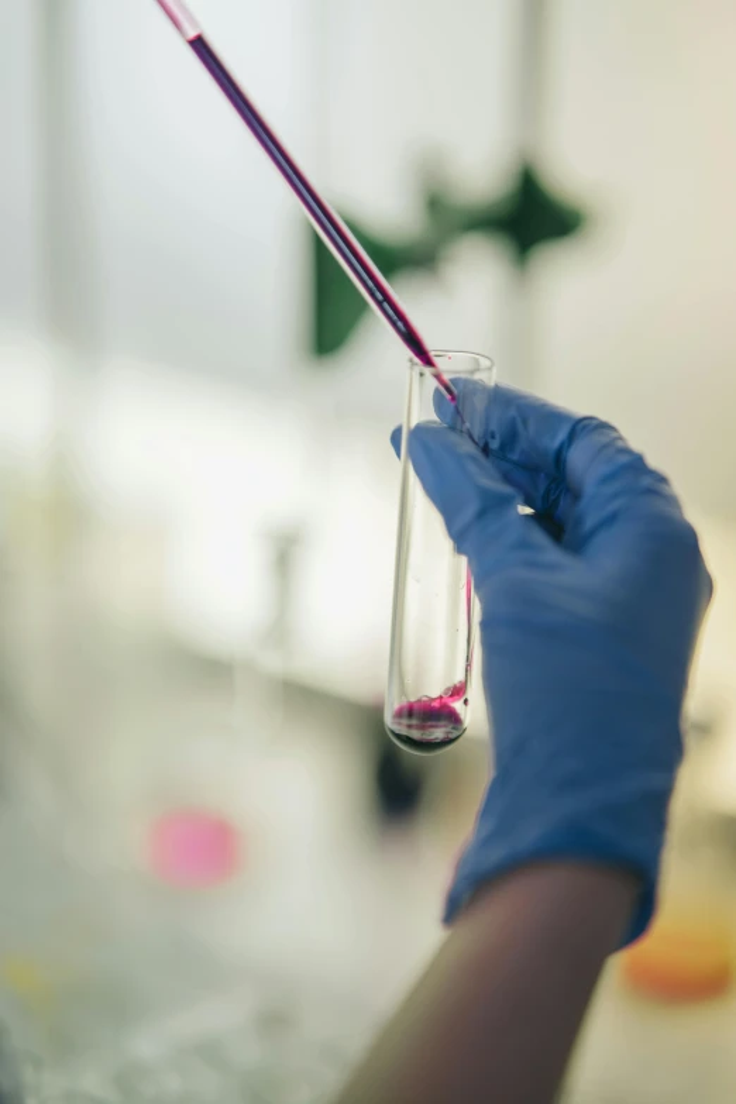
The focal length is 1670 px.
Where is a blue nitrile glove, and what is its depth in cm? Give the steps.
Pixel: (567, 629)
Opposite edges: (537, 401), (630, 938)
Apparent size = √((630 - 537)² + (938 - 401)²) = 545 px
Physical size ≈ 18.3 cm
Distance = focal length × physical size / apparent size = 1670 × 18.3 / 545 = 56.1 cm
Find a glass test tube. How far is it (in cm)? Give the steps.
Pixel: (429, 594)
Opposite edges: (426, 752), (434, 354)
Apparent size = √((434 - 426)² + (752 - 354)²) = 398 px
Physical size ≈ 14.7 cm
Distance = focal length × physical size / apparent size = 1670 × 14.7 / 398 = 61.7 cm
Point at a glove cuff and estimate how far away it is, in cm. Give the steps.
Pixel: (570, 842)
Opposite edges: (460, 862), (663, 839)
Apparent size = √((663 - 460)² + (862 - 839)²) = 204 px
Physical size ≈ 6.5 cm
Distance = focal length × physical size / apparent size = 1670 × 6.5 / 204 = 53.2 cm
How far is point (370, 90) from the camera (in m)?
0.916
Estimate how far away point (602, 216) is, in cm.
85.2
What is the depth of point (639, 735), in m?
0.547
